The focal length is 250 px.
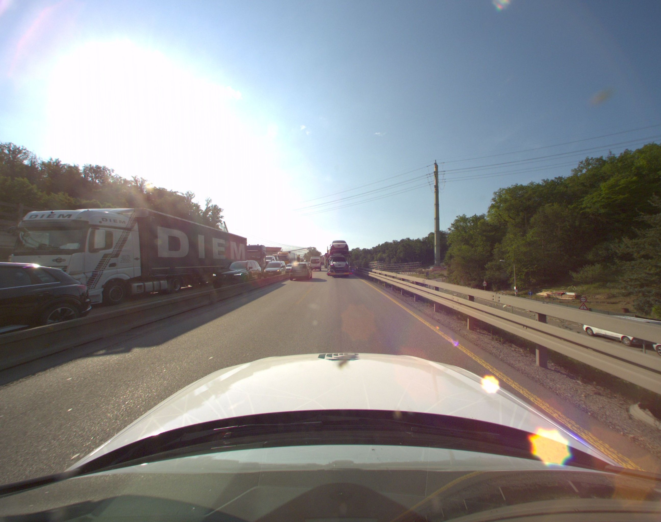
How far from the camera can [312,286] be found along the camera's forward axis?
15.6 metres

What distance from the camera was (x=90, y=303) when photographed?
5935 mm

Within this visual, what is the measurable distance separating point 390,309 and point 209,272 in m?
14.0

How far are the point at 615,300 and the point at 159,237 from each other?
51.5m

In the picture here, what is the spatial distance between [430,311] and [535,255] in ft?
176

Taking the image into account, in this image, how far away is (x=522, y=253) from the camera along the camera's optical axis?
4798cm

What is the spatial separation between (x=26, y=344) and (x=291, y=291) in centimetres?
942

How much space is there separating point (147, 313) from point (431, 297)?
777 cm

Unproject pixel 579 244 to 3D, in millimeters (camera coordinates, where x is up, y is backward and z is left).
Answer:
(2875, -46218, -45560)

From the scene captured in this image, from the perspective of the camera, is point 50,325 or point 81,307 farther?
point 81,307

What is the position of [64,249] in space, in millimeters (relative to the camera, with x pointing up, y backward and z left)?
(342, -8334, 9102)

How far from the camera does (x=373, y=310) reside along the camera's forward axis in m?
7.64

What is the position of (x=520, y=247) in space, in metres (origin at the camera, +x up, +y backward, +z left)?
(2.40, -49.28, -36.91)

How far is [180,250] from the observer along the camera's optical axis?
13.7m

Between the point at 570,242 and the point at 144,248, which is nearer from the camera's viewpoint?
the point at 144,248

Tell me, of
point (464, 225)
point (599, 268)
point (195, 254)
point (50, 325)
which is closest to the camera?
point (50, 325)

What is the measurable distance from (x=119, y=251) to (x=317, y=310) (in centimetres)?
843

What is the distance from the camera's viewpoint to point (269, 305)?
28.9 ft

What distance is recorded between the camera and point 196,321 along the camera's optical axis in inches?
253

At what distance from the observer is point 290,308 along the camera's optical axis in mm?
8108

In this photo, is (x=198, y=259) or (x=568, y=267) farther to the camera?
(x=568, y=267)

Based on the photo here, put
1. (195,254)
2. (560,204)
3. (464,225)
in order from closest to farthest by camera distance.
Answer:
1. (195,254)
2. (560,204)
3. (464,225)

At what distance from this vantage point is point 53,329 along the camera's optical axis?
4.29 m
